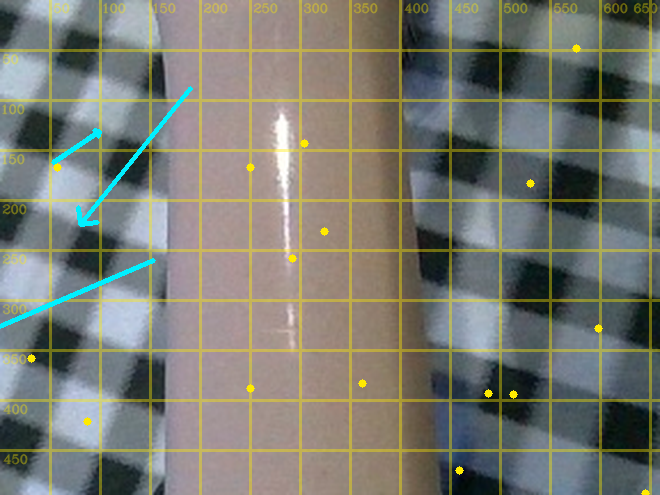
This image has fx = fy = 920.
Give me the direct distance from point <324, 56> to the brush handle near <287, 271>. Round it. About 2 centimeters
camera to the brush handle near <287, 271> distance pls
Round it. About 8 centimeters
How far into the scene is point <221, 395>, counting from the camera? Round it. About 8 centimeters
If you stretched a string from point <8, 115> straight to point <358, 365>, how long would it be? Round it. About 14 centimeters
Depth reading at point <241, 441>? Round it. About 7 centimeters
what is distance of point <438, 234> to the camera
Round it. About 18 centimeters
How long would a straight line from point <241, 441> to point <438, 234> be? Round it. About 11 centimeters
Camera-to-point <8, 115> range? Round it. About 19 centimeters
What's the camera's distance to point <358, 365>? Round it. About 8 centimeters
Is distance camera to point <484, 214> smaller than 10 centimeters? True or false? False
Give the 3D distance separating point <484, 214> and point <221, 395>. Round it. About 11 centimeters
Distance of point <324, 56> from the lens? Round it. About 9 centimeters
